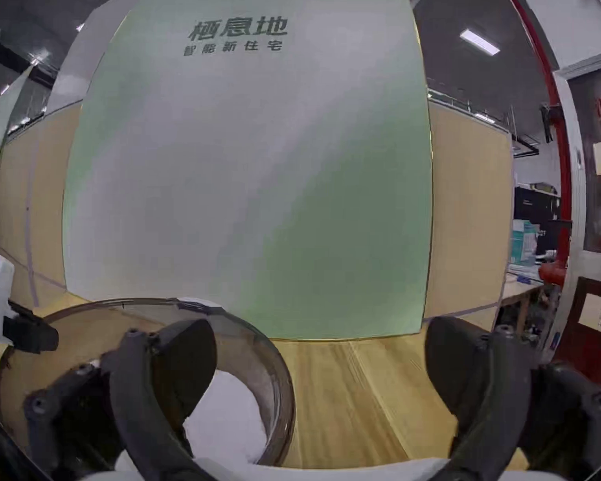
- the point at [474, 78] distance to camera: 326 centimetres
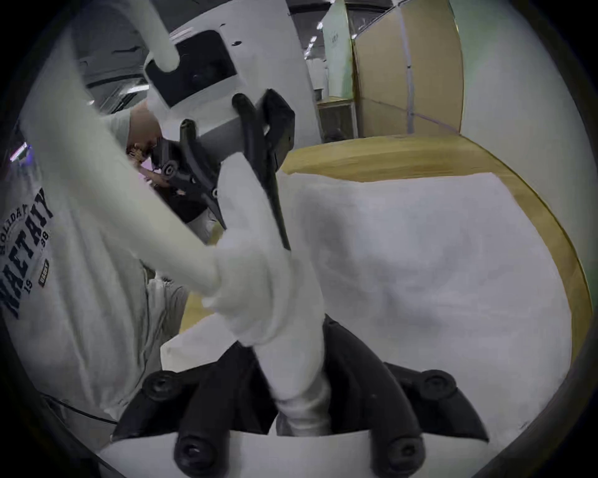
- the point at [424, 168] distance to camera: 29 centimetres
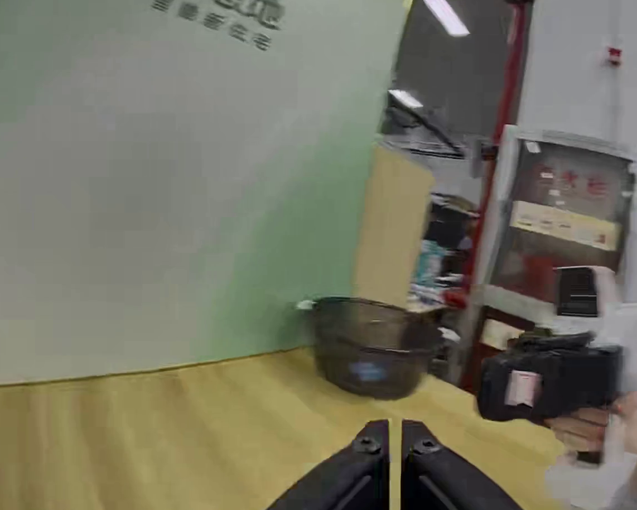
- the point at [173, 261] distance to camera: 64 centimetres
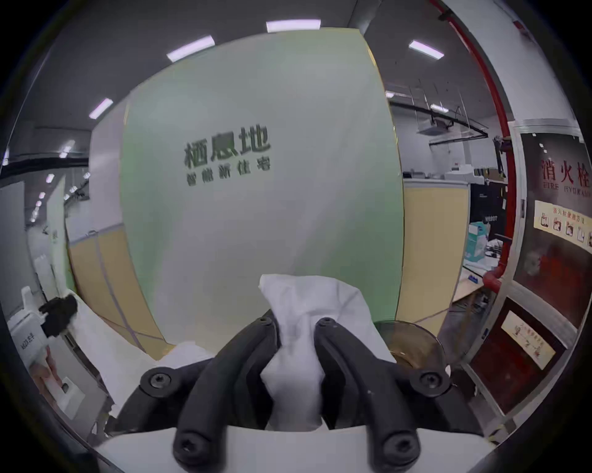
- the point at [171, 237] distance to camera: 55 centimetres
